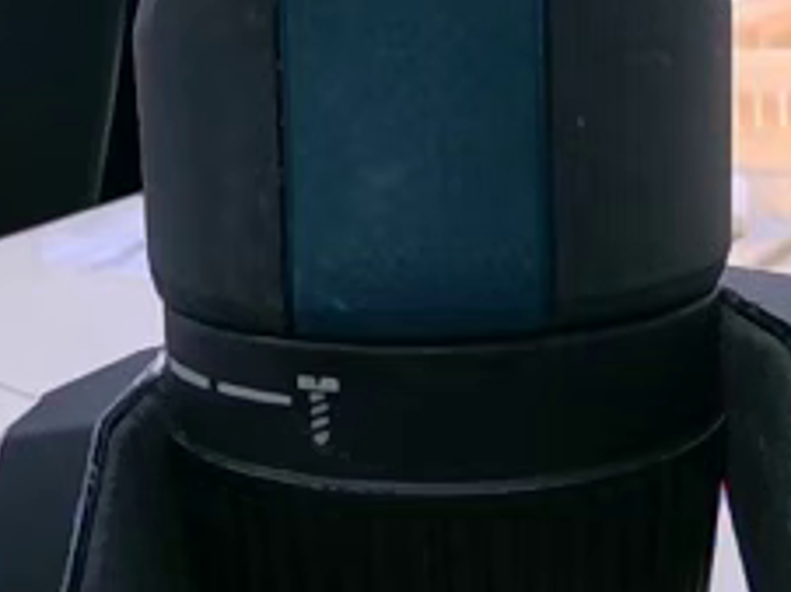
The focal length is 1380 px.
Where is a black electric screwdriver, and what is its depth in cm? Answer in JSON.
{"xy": [439, 22], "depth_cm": 7.6}
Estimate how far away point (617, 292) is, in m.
0.08
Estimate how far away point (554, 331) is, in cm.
7.9
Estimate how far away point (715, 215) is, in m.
0.08
